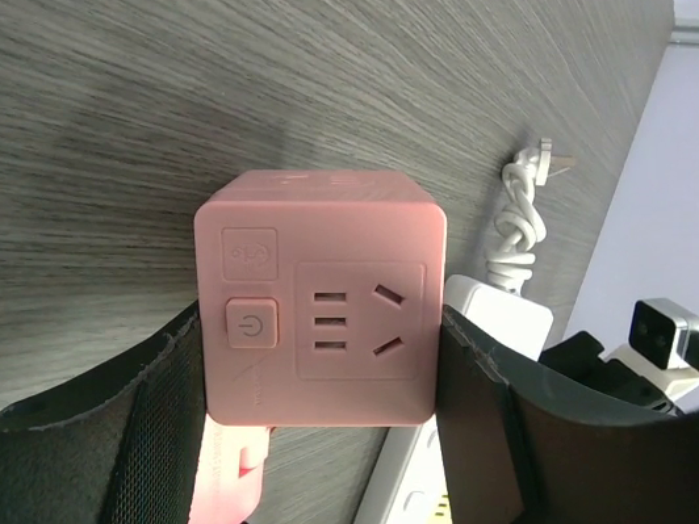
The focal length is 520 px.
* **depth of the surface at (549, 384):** 86mm
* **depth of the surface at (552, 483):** 70mm
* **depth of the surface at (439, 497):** 340mm
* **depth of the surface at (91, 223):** 136mm
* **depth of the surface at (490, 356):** 101mm
